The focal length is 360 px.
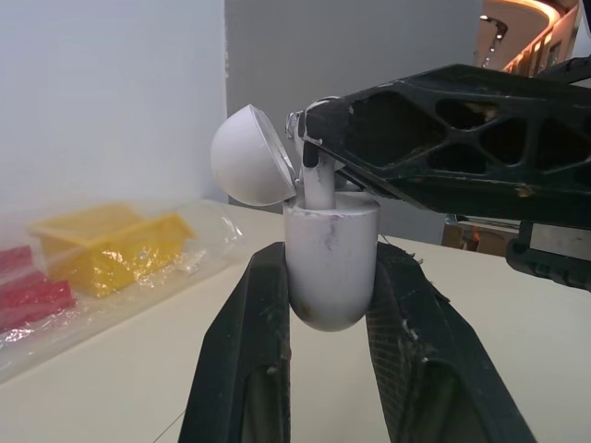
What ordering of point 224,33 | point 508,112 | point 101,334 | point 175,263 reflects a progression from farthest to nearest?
point 224,33 → point 175,263 → point 101,334 → point 508,112

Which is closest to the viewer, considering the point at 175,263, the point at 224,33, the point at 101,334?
the point at 101,334

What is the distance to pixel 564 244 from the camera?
0.088m

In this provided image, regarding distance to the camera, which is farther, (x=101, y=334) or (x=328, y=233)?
(x=101, y=334)

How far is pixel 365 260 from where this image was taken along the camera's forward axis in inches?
3.02

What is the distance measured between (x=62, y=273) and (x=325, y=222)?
41.6cm

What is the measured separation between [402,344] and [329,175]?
3.5 cm

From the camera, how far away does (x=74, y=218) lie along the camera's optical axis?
0.495 metres

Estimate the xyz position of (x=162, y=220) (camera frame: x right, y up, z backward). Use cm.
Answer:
(-17.9, 0.5, -50.0)

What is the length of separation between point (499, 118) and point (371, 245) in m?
0.033

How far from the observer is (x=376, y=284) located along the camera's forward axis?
78 mm

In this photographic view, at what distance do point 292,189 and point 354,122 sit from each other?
0.020 metres

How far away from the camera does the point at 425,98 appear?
0.062m

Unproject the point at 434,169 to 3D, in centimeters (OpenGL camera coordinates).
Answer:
(2.4, 1.0, -6.3)

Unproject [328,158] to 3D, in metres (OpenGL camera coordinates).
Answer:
(0.007, 0.013, -0.075)

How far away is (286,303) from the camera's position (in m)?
0.069

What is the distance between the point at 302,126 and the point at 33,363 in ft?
1.248

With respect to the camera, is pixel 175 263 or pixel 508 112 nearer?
pixel 508 112

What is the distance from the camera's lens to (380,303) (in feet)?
0.241

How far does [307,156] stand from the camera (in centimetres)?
7.4

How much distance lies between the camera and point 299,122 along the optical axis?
7.0cm

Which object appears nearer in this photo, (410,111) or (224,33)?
(410,111)
